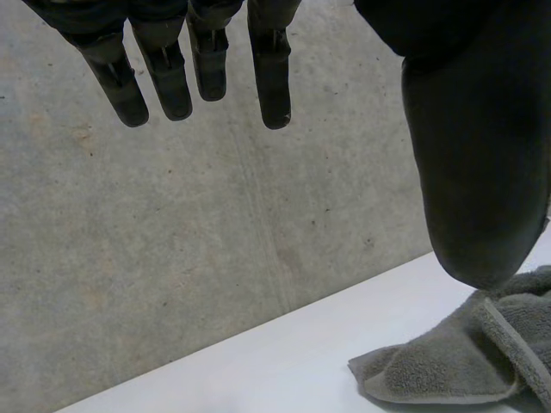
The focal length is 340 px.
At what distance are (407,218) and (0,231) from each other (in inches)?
29.37

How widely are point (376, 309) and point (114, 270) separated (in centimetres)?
44.4

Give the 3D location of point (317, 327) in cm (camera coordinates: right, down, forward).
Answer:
(6.9, 19.9, 56.8)

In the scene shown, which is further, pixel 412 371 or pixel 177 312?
pixel 177 312

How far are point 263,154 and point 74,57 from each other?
34.3 centimetres

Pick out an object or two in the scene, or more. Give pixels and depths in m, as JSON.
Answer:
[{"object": "towel", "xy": [465, 371], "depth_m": 0.312}, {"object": "table", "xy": [284, 362], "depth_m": 0.495}]

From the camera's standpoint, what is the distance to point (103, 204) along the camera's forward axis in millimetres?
547

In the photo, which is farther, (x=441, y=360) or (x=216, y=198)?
(x=216, y=198)

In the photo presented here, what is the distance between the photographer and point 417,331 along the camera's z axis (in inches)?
19.02

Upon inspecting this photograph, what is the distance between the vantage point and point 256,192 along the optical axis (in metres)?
0.632

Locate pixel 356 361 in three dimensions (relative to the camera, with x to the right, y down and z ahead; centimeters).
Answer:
(9.8, 18.7, 41.1)

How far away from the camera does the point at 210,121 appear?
1.973 ft

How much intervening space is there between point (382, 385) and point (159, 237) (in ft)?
1.338

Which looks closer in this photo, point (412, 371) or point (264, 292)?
point (412, 371)

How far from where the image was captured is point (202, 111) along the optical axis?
0.596 metres

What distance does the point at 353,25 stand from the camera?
0.694 metres

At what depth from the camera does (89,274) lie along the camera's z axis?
0.542 m

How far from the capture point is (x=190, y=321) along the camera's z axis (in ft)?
1.953
